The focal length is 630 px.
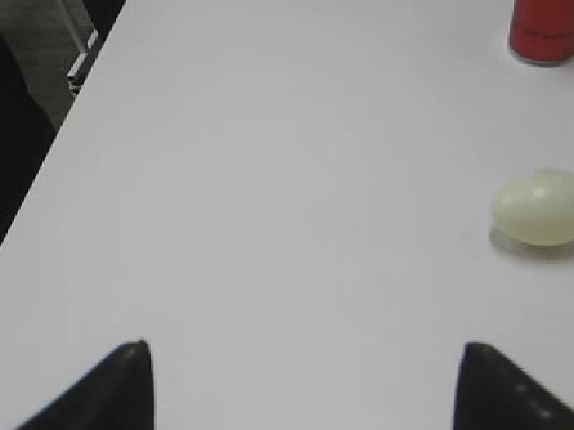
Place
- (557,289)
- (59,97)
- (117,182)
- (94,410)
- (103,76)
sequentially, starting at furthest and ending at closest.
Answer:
1. (59,97)
2. (103,76)
3. (117,182)
4. (557,289)
5. (94,410)

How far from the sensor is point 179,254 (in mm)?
407

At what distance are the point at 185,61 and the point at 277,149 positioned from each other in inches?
5.45

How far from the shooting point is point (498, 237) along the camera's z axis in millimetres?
390

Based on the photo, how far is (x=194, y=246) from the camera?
409mm

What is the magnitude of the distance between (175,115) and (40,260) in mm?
153

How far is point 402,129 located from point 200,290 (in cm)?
18.8

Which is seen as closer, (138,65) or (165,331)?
(165,331)

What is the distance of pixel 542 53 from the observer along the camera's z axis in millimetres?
479

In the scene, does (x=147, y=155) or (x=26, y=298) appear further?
(x=147, y=155)

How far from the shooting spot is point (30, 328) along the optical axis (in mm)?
381

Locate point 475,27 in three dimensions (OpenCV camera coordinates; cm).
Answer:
(15.6, -15.5, 52.8)

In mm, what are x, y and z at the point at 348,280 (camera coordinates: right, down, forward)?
(37, 39, 382)

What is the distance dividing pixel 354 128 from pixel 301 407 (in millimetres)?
214

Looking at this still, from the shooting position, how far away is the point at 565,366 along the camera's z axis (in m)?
0.338

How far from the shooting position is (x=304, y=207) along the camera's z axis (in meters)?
0.421

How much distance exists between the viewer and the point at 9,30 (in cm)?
197.9

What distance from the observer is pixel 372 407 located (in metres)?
0.332

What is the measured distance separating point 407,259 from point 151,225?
169mm

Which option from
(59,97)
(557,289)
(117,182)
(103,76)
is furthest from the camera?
(59,97)

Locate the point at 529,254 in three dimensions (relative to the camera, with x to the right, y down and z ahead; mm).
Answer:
(146, 24, 382)

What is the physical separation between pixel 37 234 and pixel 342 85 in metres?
0.249

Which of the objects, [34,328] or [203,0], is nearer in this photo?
[34,328]
